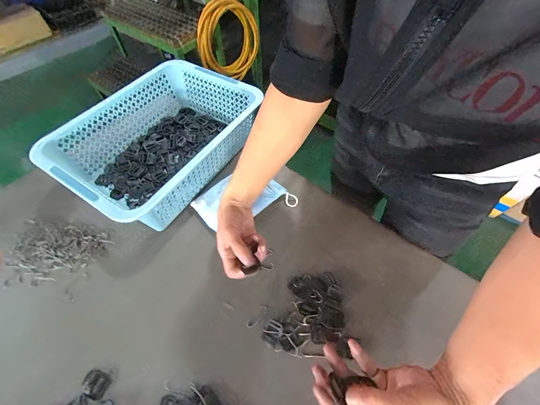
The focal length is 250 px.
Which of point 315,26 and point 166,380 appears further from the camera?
point 166,380

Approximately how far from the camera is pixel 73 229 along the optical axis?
49.7cm

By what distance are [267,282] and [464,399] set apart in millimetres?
287

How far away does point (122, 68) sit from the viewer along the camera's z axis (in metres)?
1.680

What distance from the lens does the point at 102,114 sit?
53.8 cm

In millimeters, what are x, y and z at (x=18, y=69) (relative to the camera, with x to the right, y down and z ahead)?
(-1981, -1046, 1955)

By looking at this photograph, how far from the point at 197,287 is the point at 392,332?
1.105ft

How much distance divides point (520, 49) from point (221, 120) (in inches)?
23.27

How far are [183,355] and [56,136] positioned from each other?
18.53 inches

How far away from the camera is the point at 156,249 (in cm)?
47.4

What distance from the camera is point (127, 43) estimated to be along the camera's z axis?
165.6cm

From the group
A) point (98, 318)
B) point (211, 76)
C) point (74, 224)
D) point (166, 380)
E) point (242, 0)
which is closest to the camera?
point (166, 380)

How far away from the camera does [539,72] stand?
0.156m

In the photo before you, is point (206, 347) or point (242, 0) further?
point (242, 0)

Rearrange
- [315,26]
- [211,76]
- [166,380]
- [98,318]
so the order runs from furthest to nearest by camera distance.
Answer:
[211,76] > [98,318] > [166,380] > [315,26]

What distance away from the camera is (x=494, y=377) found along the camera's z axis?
0.746 ft

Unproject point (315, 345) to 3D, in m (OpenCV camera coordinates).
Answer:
(0.069, 0.219, 0.381)

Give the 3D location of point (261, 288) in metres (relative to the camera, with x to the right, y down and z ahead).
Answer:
(-0.014, 0.153, 0.441)

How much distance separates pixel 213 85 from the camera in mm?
603

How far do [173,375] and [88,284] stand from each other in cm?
22.4

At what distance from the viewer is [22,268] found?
458 mm

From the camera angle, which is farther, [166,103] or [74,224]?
[166,103]

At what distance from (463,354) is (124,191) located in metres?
0.612
